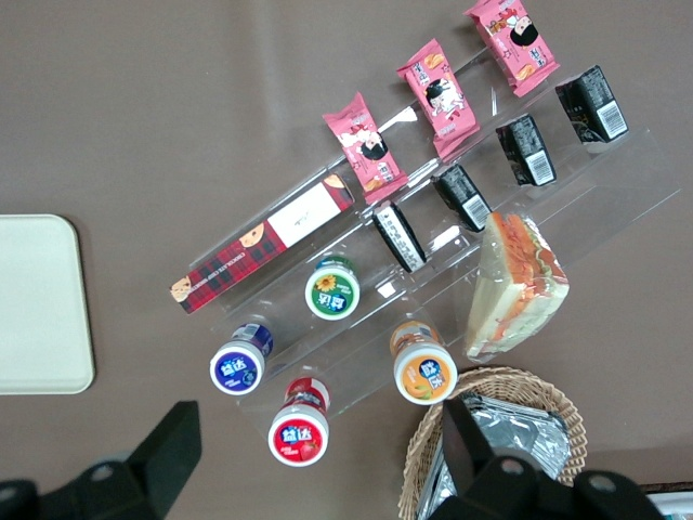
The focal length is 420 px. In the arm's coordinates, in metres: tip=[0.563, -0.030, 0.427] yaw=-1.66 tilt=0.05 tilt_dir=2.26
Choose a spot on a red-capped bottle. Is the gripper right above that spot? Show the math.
Red-capped bottle: at (299, 431)
Going straight down, the gripper lands at: (351, 270)
Gap right in the image ≈ -0.048 m
Gap up in the image ≈ -0.137 m
Image right, in the arm's axes = (cos(yaw), sin(yaw)) = (cos(-1.66), sin(-1.66)) = (-0.089, -0.996)
Image up, in the arm's axes = (-sin(yaw), cos(yaw)) = (0.996, -0.089)
Move = gap right · image right + gap up · image up = -0.048 · (-0.089, -0.996) + (-0.137) · (0.996, -0.089) = (-0.132, 0.060) m
Target = tip + move = (0.563, -0.030) + (-0.132, 0.060) = (0.431, 0.030) m
Distance to move = √((-0.132)² + 0.060²) = 0.145 m
Lined up (within 0.02 m)? 0.145 ≥ 0.02, so no
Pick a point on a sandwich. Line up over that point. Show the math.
Sandwich: at (514, 288)
Going straight down, the gripper lands at: (351, 270)
Gap right in the image ≈ 0.135 m
Gap up in the image ≈ -0.002 m
Image right, in the arm's axes = (cos(yaw), sin(yaw)) = (cos(-1.66), sin(-1.66)) = (-0.089, -0.996)
Image up, in the arm's axes = (-sin(yaw), cos(yaw)) = (0.996, -0.089)
Move = gap right · image right + gap up · image up = 0.135 · (-0.089, -0.996) + (-0.002) · (0.996, -0.089) = (-0.014, -0.134) m
Target = tip + move = (0.563, -0.030) + (-0.014, -0.134) = (0.549, -0.164) m
Distance to move = √((-0.014)² + (-0.134)²) = 0.135 m
Lined up to begin with (within 0.02 m)? 0.135 ≥ 0.02, so no
